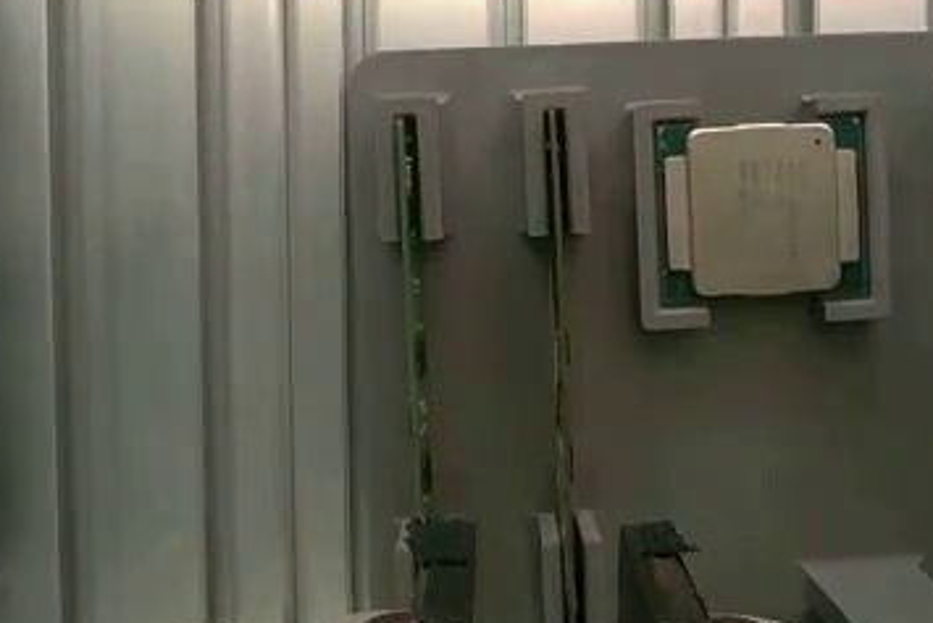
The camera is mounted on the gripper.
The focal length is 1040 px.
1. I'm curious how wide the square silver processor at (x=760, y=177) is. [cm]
3.8cm
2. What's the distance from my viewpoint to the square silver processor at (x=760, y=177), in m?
0.261m
